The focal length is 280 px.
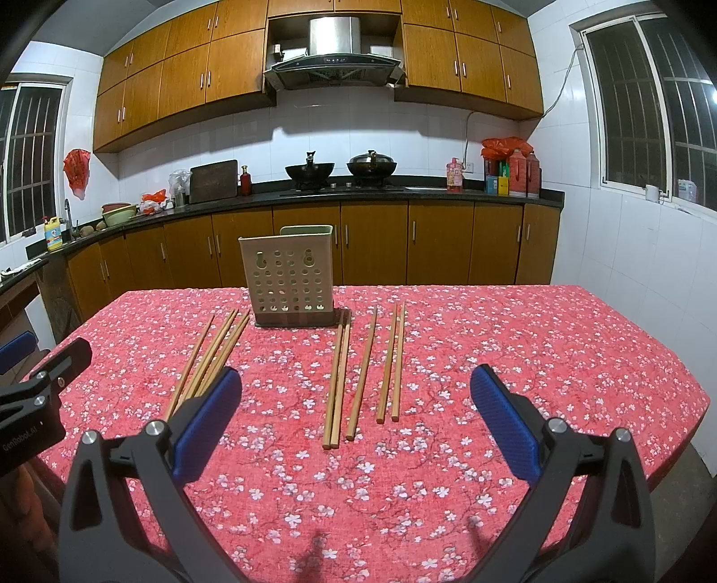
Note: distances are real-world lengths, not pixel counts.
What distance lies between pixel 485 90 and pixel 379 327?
194.1 cm

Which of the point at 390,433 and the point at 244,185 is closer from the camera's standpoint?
the point at 390,433

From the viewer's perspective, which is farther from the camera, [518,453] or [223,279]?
[223,279]

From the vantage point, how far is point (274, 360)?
1.114 feet

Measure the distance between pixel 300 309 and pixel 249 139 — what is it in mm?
1949

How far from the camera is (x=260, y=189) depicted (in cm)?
190.4

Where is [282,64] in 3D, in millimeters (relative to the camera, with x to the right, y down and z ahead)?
(-460, -1387, 1203)

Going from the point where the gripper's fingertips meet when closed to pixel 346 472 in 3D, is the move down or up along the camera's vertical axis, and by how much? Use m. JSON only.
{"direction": "down", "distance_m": 0.114}

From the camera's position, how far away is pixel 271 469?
0.194m

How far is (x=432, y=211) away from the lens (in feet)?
4.941

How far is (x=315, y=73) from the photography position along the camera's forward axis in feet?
4.462

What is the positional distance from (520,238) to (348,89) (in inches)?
64.99

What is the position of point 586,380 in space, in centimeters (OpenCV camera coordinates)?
(30.4, 11.7, 25.7)

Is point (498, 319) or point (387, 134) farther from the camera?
point (387, 134)

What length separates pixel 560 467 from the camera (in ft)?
0.150

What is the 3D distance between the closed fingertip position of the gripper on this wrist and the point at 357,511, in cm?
13.4

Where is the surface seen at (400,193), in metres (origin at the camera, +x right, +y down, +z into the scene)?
(0.242, -0.558, 1.462)

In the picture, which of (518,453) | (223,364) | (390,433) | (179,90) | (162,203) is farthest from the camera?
(162,203)

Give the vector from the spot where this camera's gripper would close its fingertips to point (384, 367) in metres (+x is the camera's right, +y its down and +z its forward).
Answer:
(0.032, 0.056, 0.200)

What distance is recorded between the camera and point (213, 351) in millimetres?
346

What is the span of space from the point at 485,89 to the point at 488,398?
211.1 cm

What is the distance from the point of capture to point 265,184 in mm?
1895

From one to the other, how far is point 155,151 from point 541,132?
3205 mm

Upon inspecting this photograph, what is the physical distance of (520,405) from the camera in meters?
0.077

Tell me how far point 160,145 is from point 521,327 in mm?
2687

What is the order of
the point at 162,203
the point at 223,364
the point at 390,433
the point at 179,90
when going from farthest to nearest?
the point at 162,203
the point at 179,90
the point at 223,364
the point at 390,433

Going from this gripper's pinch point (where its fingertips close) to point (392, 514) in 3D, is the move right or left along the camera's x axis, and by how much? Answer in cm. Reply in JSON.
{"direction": "right", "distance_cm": 2.6}
